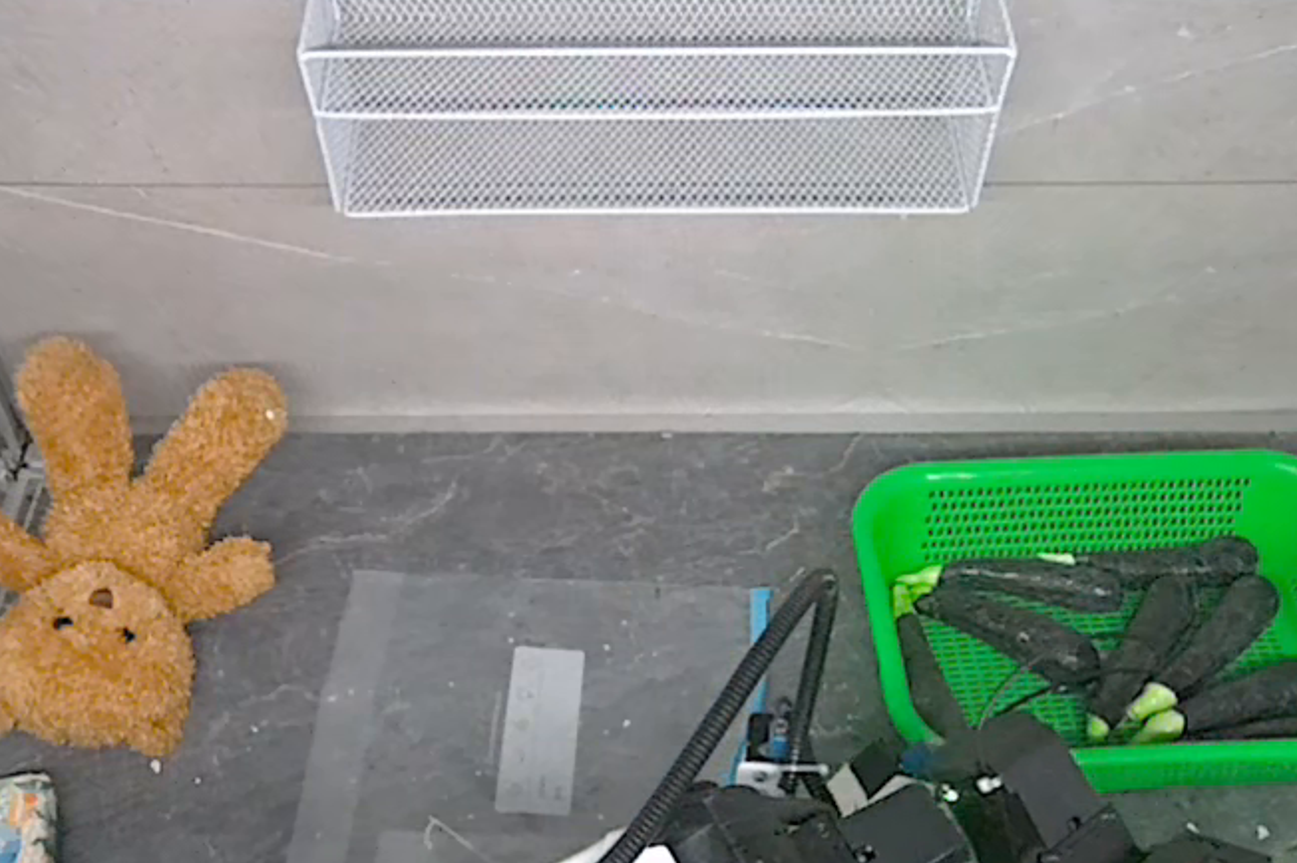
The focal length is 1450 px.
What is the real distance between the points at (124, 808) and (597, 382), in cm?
51.2
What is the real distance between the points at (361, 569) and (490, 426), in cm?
18.1
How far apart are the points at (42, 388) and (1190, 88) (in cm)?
86.2
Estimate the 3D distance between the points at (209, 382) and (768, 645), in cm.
65.9
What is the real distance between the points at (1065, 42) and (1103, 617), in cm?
41.4
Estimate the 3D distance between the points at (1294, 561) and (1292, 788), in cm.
18.3
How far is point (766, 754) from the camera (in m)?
0.73
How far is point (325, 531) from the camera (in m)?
1.17
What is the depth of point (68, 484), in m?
1.08
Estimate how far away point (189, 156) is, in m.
1.06
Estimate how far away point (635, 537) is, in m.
1.16
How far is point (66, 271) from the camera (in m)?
1.15
